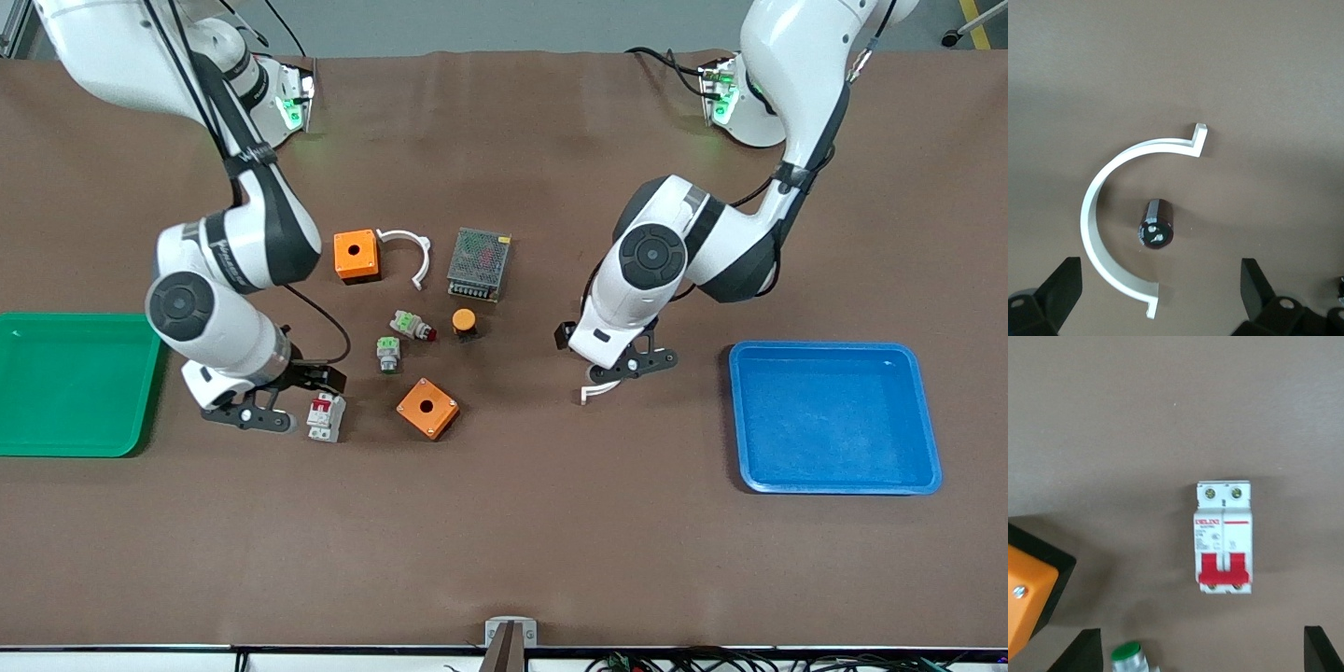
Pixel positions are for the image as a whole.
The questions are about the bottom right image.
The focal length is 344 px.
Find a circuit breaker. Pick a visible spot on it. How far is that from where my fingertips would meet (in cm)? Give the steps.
Where the fingertips would meet: pixel (1202, 633), depth ≈ 16.4 cm
Circuit breaker: pixel (1225, 536), depth ≈ 21.3 cm
Ahead = object depth - fingertip depth = 21.3 - 16.4 = 4.9 cm
Right of the fingertips ≈ 1.1 cm
Down from the fingertips ≈ -4.2 cm
Total distance = sqrt(ahead^2 + right^2 + down^2) = sqrt(4.9^2 + 1.1^2 + (-4.2)^2) = 6.5 cm
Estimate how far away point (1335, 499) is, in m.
0.271
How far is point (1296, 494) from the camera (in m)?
0.272
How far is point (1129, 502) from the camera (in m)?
0.278
